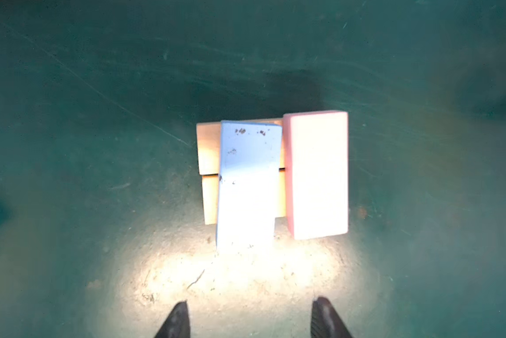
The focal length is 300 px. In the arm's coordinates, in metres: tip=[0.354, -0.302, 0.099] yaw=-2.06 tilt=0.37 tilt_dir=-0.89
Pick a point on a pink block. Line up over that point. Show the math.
Pink block: pixel (315, 131)
Going straight down, the gripper lands at: (229, 235)
Error right in the picture ≈ 0.043 m
Error up in the picture ≈ 0.048 m
Picture right, in the arm's axes = (cos(yaw), sin(yaw)) = (cos(-2.06), sin(-2.06)) = (-0.470, -0.883)
Picture up, in the arm's axes = (-sin(yaw), cos(yaw)) = (0.883, -0.470)
Move = error right * picture right + error up * picture up = 0.043 * (-0.470, -0.883) + 0.048 * (0.883, -0.470) = (0.022, -0.061) m
New position = tip + move = (0.354, -0.302) + (0.022, -0.061) = (0.376, -0.363) m
Distance to move = sqrt(0.022^2 + (-0.061)^2) = 0.065 m
Already lined up (within 0.02 m)? 0.065 >= 0.02, so no
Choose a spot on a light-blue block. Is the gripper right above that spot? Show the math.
Light-blue block: pixel (250, 142)
Going straight down, the gripper lands at: (229, 235)
Error right in the picture ≈ 0.011 m
Error up in the picture ≈ 0.043 m
Picture right, in the arm's axes = (cos(yaw), sin(yaw)) = (cos(-2.06), sin(-2.06)) = (-0.470, -0.883)
Picture up, in the arm's axes = (-sin(yaw), cos(yaw)) = (0.883, -0.470)
Move = error right * picture right + error up * picture up = 0.011 * (-0.470, -0.883) + 0.043 * (0.883, -0.470) = (0.033, -0.030) m
New position = tip + move = (0.354, -0.302) + (0.033, -0.030) = (0.387, -0.332) m
Distance to move = sqrt(0.033^2 + (-0.030)^2) = 0.045 m
Lined up (within 0.02 m)? 0.045 >= 0.02, so no
